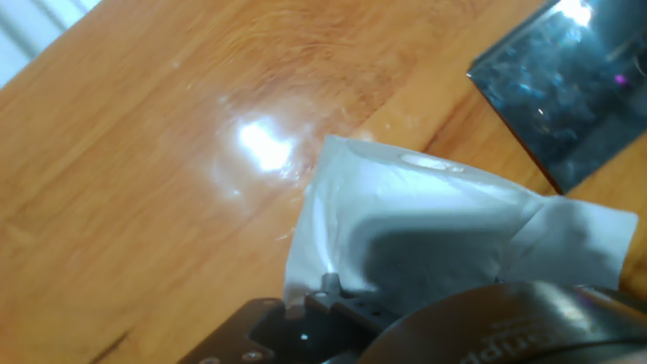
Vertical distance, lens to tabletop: 11 inches
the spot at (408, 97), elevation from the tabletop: 0 inches
